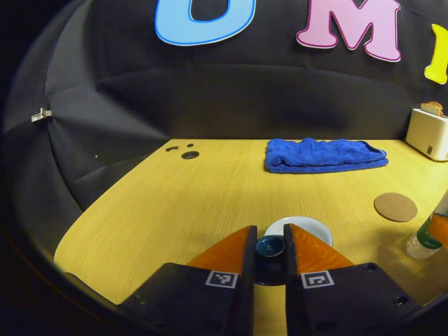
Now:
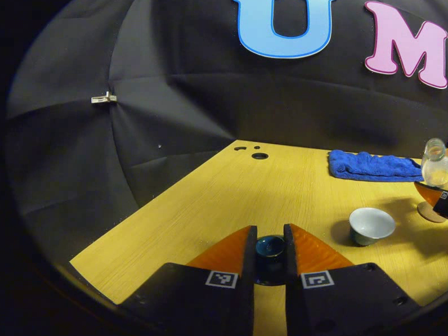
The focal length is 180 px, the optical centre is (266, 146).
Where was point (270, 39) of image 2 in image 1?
[187, 26]
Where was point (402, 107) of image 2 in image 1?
[348, 84]
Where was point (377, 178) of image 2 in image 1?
[322, 168]
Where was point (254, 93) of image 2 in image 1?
[176, 87]
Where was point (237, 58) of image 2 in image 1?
[158, 53]
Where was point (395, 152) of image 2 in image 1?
[346, 134]
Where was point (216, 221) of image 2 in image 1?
[132, 236]
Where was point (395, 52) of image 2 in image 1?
[333, 24]
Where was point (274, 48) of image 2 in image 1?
[191, 35]
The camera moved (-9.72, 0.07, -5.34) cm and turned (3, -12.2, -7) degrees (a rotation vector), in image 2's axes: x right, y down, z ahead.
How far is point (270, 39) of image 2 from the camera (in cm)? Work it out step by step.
In image 1: (187, 26)
Lens distortion: too large to triangulate
Estimated depth ≈ 44.9 cm
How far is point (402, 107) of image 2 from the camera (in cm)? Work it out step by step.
In image 1: (348, 84)
Lens distortion: too large to triangulate
Estimated depth ≈ 46.5 cm
